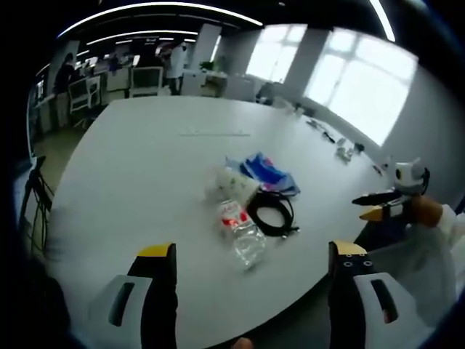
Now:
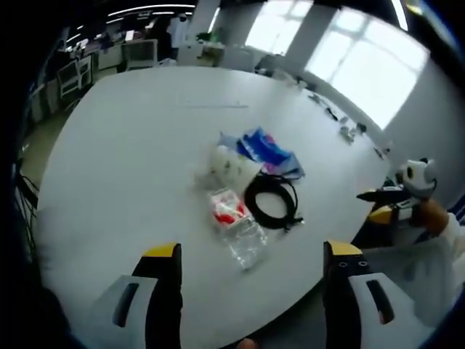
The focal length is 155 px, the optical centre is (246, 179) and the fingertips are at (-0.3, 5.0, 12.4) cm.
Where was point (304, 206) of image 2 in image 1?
[299, 218]
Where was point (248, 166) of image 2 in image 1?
[250, 183]
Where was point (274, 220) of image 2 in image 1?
[273, 229]
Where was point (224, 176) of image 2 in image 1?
[230, 190]
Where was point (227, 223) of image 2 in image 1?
[233, 226]
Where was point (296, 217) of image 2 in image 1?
[292, 226]
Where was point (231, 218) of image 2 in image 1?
[236, 222]
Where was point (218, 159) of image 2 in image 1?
[224, 177]
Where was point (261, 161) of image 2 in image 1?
[261, 181]
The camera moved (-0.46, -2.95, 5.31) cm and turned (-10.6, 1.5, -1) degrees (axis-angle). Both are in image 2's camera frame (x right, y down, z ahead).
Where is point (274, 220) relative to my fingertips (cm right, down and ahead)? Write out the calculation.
Same point in image 1: (273, 229)
Lens distortion: small
Without the rotation = (273, 229) rotated by (10.6, -1.5, 1) degrees = (267, 199)
Disparity in y = 199 - 220 = -21 px
Pixels from centre = 199 - 179 = 20 px
Depth = (focal length × move down - pixels from centre × move ahead) / disparity = (155 × (-2.95) - 20 × 5.31) / (-21) = (-457.25 - 106.2) / (-21) = -563.45 / (-21) = 26.8 cm
Right of the camera ≈ 4.9 cm
Down from the camera ≈ 7.4 cm
From the fingertips = (right, down, depth) - fingertips = (4.9, 7.4, 26.8) - (-0.3, 5.0, 12.4) = (5.2, 2.4, 14.4) cm
Would closing now pinch that exact spot? no
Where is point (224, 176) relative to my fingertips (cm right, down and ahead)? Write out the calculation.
Same point in image 1: (230, 190)
Lens distortion: small
Without the rotation = (230, 190) rotated by (10.6, -1.5, 1) degrees = (226, 161)
Disparity in y = 161 - 176 = -15 px
Pixels from centre = 161 - 179 = -18 px
Depth = (focal length × move down - pixels from centre × move ahead) / disparity = (155 × (-2.95) - (-18) × 5.31) / (-15) = (-457.25 - (-95.58)) / (-15) = -361.67 / (-15) = 24.1 cm
Right of the camera ≈ -3.6 cm
Down from the camera ≈ -0.5 cm
From the fingertips = (right, down, depth) - fingertips = (-3.6, -0.5, 24.1) - (-0.3, 5.0, 12.4) = (-3.3, -5.5, 11.7) cm
Would closing now pinch that exact spot? no
